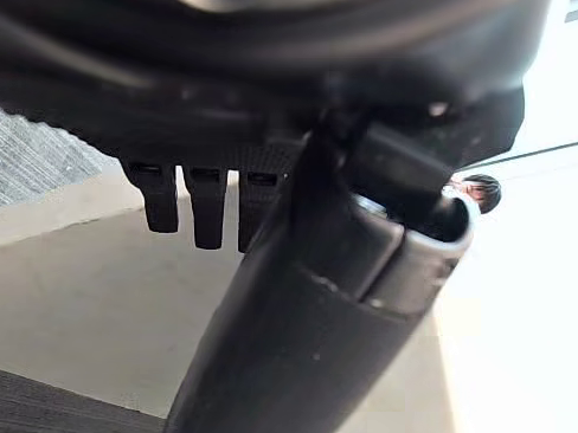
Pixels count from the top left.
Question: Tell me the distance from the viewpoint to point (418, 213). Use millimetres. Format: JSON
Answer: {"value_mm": 59}

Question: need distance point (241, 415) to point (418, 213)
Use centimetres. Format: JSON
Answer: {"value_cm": 4.6}

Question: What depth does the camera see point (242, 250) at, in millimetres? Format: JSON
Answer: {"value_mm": 152}

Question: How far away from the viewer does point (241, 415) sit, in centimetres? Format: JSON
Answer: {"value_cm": 5.9}

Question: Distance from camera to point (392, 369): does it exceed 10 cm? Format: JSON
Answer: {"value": true}

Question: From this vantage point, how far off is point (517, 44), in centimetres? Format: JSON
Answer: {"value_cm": 5.0}

